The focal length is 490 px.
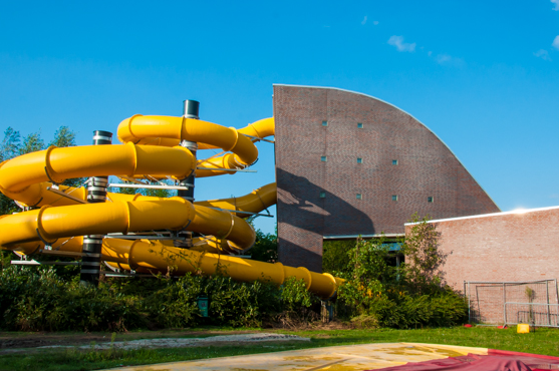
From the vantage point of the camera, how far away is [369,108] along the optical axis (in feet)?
92.8

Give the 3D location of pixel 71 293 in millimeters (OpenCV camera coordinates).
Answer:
(-5680, 2960, 13869)

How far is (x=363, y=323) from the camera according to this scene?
18.5m

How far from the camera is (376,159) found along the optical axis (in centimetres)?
2772

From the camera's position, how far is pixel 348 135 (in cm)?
2774

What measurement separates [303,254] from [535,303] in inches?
437

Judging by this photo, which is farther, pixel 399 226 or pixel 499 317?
pixel 399 226

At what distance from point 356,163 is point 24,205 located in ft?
54.3

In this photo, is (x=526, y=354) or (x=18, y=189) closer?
(x=526, y=354)

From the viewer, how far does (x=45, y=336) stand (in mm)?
11965

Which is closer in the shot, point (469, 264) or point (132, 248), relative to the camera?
point (132, 248)

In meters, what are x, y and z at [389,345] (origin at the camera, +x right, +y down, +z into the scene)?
(2.54, 3.67, 11.17)

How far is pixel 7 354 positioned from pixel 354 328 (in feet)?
39.7

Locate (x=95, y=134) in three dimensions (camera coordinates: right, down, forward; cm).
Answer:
(-655, -181, 1802)

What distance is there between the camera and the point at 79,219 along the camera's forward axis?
14302 millimetres

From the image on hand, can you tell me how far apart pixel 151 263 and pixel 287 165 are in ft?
35.5

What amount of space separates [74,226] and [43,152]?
7.98 ft

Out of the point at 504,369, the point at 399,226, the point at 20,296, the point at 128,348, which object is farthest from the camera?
the point at 399,226

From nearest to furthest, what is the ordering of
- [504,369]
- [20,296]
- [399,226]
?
[504,369], [20,296], [399,226]

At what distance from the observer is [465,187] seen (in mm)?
28697

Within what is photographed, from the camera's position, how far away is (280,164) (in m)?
26.4

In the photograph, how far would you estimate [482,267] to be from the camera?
2178 cm

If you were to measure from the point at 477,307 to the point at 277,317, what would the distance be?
32.1ft
